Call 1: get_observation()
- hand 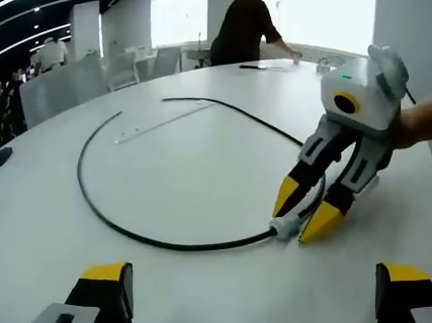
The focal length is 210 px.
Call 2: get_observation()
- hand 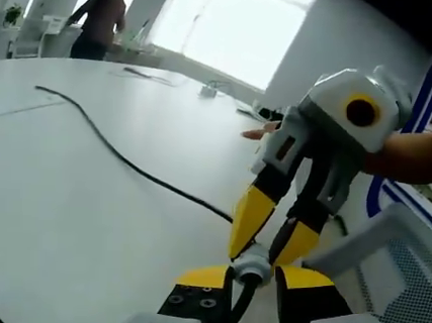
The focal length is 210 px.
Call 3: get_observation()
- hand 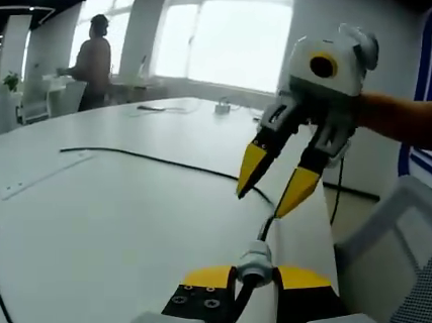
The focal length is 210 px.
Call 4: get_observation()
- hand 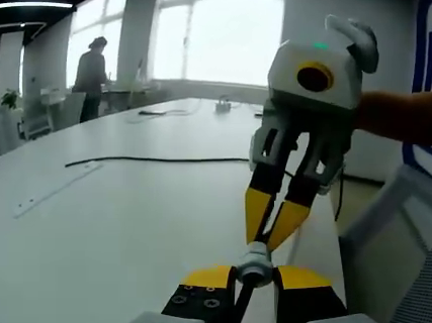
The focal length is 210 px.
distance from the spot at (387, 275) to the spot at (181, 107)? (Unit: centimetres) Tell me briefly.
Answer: Around 147 centimetres, point to point.
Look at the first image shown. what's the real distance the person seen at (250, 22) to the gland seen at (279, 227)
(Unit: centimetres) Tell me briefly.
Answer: 164 centimetres
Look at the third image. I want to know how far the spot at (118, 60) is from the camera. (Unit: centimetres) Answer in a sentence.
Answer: The spot at (118, 60) sits about 284 centimetres away.
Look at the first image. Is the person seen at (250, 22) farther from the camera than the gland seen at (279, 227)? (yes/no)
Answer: yes
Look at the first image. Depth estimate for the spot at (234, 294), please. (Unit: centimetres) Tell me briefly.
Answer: Close to 16 centimetres.
